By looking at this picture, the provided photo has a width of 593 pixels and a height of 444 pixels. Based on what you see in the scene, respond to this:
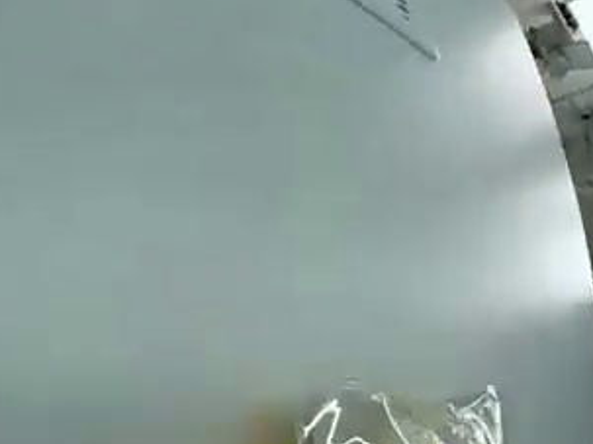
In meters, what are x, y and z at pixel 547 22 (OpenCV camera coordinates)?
(2.481, -2.202, 3.393)

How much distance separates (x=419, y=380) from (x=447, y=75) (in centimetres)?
23.3

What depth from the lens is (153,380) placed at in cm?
10.1

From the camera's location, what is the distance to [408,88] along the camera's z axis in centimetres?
24.1

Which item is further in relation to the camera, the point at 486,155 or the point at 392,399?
the point at 486,155

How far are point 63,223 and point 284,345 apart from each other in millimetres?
79

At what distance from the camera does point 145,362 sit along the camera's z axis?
0.102m

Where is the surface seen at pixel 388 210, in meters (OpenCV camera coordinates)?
(0.043, -0.006, 0.192)

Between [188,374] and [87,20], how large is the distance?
117mm

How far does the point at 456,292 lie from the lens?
0.705ft

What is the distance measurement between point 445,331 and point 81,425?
17.4 centimetres

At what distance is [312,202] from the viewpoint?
160mm

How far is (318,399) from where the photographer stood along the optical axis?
134mm

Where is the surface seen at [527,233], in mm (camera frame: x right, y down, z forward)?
(204, 7, 327)

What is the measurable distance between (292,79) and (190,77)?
5.1 centimetres

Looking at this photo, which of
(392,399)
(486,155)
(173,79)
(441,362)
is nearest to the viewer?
(173,79)

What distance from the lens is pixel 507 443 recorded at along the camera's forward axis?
21.5 centimetres

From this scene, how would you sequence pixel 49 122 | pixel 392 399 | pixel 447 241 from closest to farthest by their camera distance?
pixel 49 122 → pixel 392 399 → pixel 447 241

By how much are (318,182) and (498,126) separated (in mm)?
265

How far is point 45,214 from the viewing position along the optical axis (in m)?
0.095

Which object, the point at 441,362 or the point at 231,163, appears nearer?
the point at 231,163

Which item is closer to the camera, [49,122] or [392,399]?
[49,122]

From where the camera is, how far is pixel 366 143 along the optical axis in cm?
19.5
